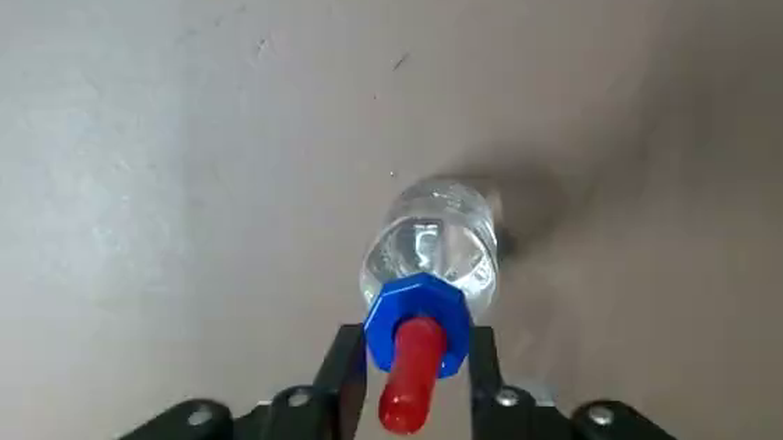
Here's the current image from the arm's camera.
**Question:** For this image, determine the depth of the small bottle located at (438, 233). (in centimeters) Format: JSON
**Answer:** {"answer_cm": 21}

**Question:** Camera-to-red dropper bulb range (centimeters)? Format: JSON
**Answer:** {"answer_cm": 16}

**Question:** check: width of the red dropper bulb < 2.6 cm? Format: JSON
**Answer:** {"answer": true}

